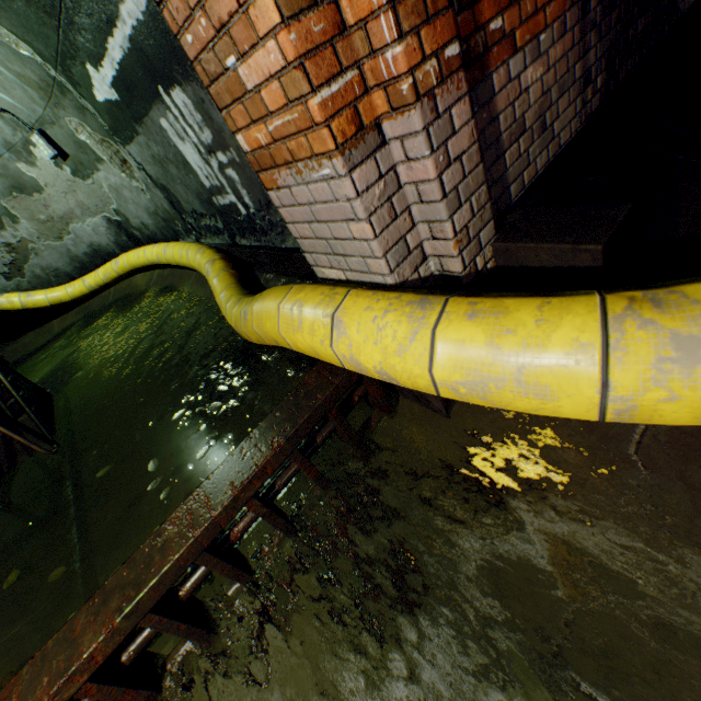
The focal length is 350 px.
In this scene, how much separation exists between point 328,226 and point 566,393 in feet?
3.98

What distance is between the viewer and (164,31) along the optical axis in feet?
8.27

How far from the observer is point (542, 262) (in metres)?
1.69

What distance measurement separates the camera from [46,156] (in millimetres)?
6418

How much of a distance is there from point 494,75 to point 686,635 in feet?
7.67

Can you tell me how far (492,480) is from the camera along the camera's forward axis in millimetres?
1737

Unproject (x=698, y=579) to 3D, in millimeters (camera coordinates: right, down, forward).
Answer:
(1198, 790, 1207)

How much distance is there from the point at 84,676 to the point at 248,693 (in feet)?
2.41

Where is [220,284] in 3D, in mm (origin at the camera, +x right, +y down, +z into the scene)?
(-1526, -779, 4121)

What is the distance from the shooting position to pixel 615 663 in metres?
1.18

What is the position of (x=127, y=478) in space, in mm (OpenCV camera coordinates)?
(-2128, 1218, 3346)

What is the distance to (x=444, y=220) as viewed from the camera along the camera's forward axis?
61.1 inches

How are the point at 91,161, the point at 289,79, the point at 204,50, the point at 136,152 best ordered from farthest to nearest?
the point at 91,161, the point at 136,152, the point at 204,50, the point at 289,79

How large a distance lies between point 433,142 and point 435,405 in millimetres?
1334

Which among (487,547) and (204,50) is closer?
(204,50)

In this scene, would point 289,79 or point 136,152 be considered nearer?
point 289,79

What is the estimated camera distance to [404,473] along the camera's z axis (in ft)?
6.53

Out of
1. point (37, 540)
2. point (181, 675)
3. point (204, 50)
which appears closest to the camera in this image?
point (204, 50)

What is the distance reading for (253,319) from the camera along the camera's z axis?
240 cm

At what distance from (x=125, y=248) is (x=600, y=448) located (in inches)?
358

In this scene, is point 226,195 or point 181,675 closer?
point 181,675

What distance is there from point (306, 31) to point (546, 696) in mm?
2459

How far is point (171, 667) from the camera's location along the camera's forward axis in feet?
5.70
